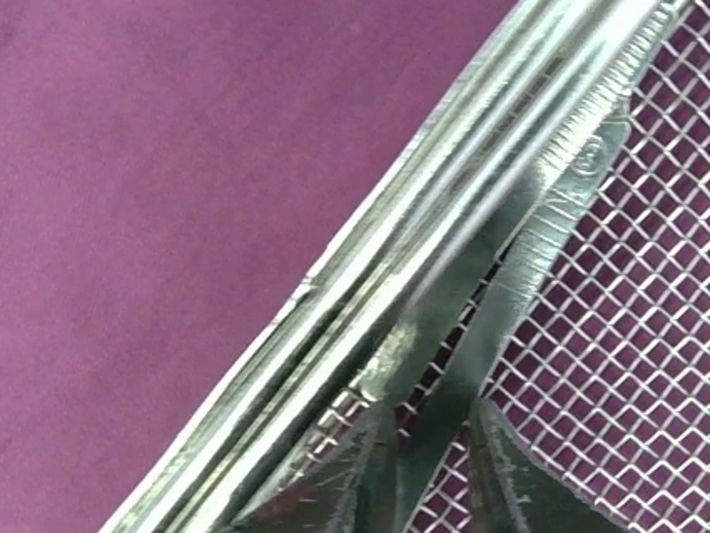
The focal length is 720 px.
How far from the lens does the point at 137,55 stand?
146 mm

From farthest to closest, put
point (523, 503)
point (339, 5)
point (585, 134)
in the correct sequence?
point (339, 5), point (585, 134), point (523, 503)

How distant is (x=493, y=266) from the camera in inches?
5.08

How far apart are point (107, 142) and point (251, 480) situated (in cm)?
7.1

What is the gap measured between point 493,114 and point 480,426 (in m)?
0.053

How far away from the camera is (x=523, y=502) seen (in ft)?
0.286

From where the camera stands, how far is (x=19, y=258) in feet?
0.503

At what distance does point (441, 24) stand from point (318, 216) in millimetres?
45

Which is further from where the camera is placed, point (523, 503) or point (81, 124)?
point (81, 124)

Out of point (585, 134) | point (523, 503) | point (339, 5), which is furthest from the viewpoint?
point (339, 5)

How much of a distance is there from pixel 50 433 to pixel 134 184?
0.056 m

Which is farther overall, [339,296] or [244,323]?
[244,323]

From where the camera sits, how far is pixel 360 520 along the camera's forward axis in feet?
0.289

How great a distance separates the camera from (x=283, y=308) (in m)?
0.151

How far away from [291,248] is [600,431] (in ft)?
0.257

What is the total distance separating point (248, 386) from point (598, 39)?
0.281ft

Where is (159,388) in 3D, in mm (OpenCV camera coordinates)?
(-40, 26, 156)

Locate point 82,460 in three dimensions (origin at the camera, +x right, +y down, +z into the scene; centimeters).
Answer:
(-5.7, 4.1, 16.0)

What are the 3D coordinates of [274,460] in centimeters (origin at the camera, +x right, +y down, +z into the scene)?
(-1.4, 3.6, 13.3)

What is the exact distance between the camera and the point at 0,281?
0.154 metres

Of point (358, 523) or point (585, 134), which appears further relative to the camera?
point (585, 134)

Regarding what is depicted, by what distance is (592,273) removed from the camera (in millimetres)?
148

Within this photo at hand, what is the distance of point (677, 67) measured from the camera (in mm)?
142
